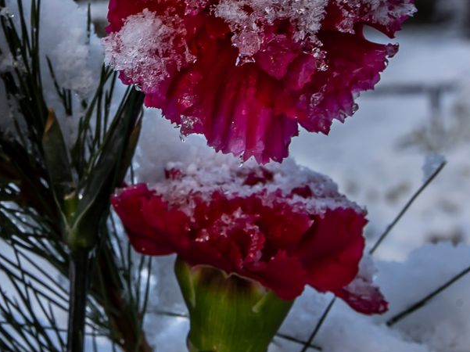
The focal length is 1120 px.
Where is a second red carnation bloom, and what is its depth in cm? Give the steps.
Location: (256, 231)
Edge pixels: (113, 201), (361, 255)
Span in pixels = sqrt((361 - 113)^2 + (255 - 201)^2) = 254 px
Real span: about 5.2 cm
Distance from the camera = focal length * real span / span in pixels = 1120 * 5.2 / 254 = 22.9 cm
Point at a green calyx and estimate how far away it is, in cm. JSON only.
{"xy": [227, 321], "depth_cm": 23.0}
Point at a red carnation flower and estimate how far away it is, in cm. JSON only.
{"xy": [227, 59], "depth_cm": 20.1}
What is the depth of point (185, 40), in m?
0.198
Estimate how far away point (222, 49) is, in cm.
20.1
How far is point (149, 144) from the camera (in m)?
0.257
